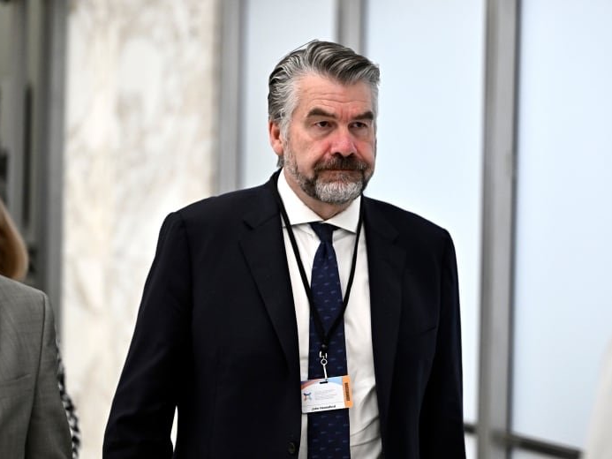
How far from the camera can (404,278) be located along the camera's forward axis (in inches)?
250

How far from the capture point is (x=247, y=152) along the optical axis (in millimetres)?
14807

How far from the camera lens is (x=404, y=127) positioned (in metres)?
11.4

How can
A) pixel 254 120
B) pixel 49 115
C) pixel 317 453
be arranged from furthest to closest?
1. pixel 49 115
2. pixel 254 120
3. pixel 317 453

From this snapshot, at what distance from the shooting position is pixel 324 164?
612cm

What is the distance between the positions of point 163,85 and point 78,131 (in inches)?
55.9

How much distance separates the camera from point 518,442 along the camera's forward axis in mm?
9900

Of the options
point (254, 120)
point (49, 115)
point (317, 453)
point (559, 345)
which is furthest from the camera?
point (49, 115)

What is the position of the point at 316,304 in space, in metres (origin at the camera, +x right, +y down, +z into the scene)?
(0.03, 0.21, 6.12)

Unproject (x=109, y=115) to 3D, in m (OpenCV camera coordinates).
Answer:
(-1.38, -0.80, 15.38)

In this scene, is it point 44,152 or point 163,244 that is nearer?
point 163,244

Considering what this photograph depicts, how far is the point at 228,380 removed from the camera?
5912 millimetres

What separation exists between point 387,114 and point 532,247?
212 centimetres

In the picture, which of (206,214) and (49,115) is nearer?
(206,214)

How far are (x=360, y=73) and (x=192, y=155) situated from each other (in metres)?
8.86

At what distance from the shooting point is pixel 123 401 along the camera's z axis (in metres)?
5.98

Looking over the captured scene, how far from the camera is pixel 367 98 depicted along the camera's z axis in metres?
6.25

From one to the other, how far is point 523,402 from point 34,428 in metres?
4.66

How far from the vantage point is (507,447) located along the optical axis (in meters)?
10.1

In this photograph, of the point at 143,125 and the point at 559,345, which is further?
the point at 143,125

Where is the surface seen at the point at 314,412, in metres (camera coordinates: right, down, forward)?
(0.02, 0.49, 5.88)

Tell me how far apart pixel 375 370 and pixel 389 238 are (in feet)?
1.94

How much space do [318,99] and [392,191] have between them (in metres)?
5.43
